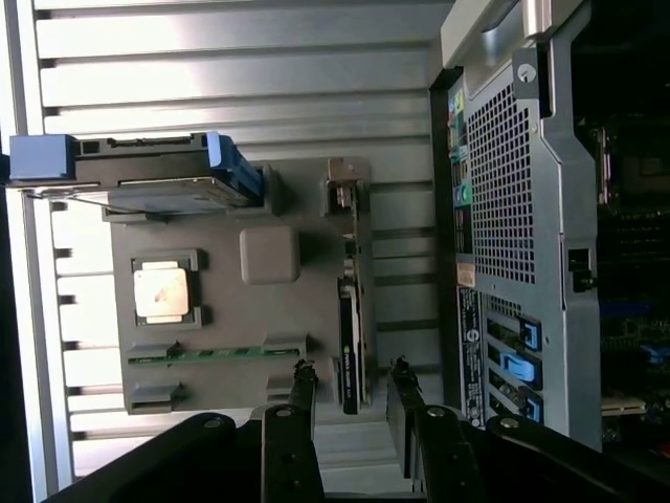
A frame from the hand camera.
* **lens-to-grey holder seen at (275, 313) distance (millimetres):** 349
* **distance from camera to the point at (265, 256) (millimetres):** 207
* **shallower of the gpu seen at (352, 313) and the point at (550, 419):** point at (550, 419)
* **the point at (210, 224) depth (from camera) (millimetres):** 344
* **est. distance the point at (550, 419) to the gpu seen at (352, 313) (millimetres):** 127
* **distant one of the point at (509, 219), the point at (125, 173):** point at (509, 219)
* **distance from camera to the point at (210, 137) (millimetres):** 186
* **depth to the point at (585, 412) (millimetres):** 190
